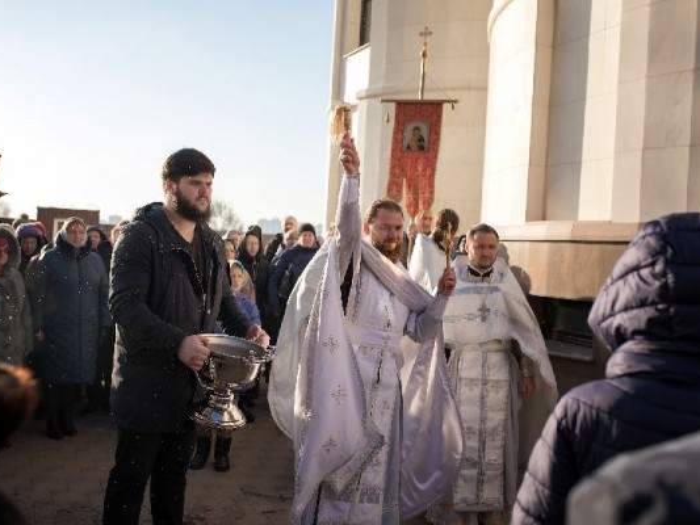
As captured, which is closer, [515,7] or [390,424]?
[390,424]

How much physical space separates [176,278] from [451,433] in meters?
2.23

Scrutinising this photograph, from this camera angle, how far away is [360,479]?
4.69 metres

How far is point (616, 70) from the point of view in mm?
7431

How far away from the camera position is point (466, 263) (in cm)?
598

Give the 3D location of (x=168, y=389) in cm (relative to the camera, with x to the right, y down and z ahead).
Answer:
(-87, 61, 385)

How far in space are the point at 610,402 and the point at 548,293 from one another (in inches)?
224

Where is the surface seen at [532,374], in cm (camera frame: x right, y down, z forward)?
(134, 82, 584)

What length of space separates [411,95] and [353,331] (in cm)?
1315

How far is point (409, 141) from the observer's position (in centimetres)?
1543

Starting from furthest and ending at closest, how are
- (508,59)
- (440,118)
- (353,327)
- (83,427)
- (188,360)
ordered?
(440,118)
(508,59)
(83,427)
(353,327)
(188,360)

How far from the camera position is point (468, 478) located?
5662 millimetres

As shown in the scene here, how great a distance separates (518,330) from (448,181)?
11.1 meters

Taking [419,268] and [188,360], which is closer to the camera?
[188,360]

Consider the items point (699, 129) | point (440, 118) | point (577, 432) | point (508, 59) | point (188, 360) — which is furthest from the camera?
point (440, 118)

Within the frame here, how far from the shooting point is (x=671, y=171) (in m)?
6.67

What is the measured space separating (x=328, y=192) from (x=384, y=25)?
4.54m

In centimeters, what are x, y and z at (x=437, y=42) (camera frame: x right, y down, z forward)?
(186, -465, 1688)

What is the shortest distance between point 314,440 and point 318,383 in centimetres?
32

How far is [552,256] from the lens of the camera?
743 centimetres

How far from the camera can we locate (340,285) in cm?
481

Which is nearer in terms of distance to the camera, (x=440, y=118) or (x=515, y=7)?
(x=515, y=7)

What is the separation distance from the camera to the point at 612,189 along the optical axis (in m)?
7.24
